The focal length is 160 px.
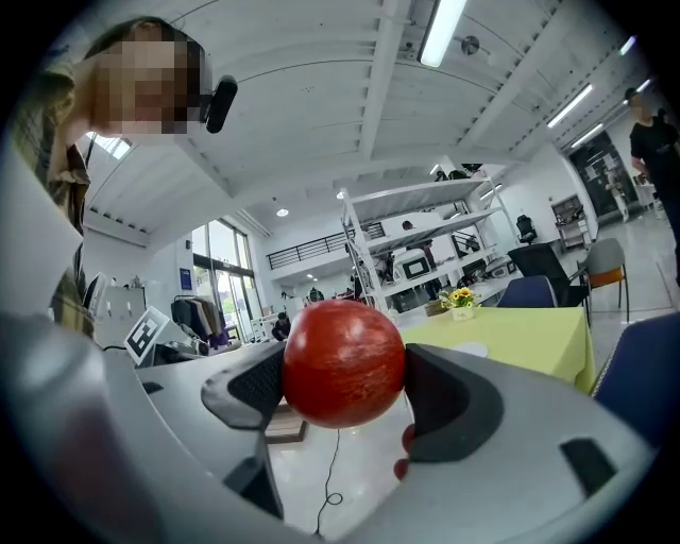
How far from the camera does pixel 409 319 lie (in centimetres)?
147.4

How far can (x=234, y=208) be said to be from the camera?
1932 mm

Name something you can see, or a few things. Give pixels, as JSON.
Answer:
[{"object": "apple", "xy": [343, 361]}]

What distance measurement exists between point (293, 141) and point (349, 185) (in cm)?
424.9

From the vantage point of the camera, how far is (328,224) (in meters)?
7.41

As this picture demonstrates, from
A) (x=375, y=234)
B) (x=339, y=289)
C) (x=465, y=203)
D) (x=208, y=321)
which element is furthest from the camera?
(x=339, y=289)

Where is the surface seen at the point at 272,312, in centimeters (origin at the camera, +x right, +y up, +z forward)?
(-288.5, -184.4, 594.2)

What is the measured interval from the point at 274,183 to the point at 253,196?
0.34 metres

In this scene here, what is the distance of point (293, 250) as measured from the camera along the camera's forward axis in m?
7.13

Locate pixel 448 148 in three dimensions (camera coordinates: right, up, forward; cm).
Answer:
(182.9, 208.9, 214.0)

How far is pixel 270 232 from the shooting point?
281.90 inches

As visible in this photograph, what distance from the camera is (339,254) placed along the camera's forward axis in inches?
283.47

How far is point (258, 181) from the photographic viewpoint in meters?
1.88

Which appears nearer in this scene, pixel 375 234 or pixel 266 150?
pixel 266 150

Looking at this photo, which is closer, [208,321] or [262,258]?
[208,321]

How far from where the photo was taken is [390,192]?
4.556 feet

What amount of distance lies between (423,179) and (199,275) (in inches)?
325.99

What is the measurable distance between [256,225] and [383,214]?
6257 millimetres
